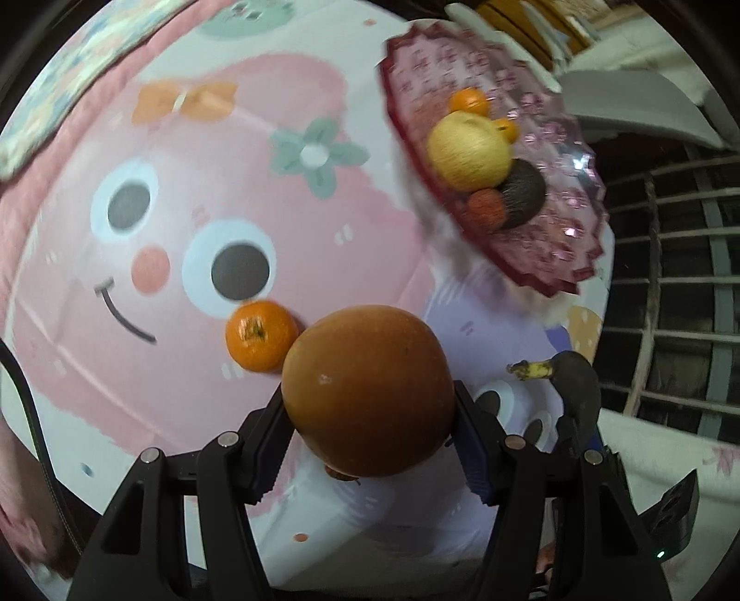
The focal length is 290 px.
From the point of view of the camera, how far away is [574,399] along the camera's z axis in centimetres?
15.8

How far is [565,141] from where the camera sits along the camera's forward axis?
0.739 feet

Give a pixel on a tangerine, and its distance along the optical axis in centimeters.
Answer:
[262,334], 14.8 centimeters

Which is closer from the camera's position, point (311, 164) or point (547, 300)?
point (311, 164)

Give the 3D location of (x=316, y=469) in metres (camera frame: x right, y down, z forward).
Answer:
(-0.041, 0.121, 0.195)

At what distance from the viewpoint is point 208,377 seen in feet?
0.556

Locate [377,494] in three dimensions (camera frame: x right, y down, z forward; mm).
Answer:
(8, 158, 212)

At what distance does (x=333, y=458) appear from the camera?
0.293ft

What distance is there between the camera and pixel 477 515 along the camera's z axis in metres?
0.254

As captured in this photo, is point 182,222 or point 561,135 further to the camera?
point 561,135

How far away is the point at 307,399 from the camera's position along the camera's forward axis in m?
0.086

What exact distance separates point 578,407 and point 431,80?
0.973ft

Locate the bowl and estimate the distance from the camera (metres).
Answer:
(555, 258), 0.214 metres

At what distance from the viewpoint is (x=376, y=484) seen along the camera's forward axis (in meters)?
0.211

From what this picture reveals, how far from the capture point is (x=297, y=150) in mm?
184

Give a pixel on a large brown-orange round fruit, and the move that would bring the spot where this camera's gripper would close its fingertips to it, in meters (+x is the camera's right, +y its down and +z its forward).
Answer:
[368,389], offset (0.000, -0.012, -0.048)

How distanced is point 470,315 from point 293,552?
10.78 inches

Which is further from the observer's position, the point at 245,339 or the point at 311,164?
the point at 311,164

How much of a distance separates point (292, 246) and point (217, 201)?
0.215 ft

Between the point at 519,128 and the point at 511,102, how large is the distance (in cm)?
3.3
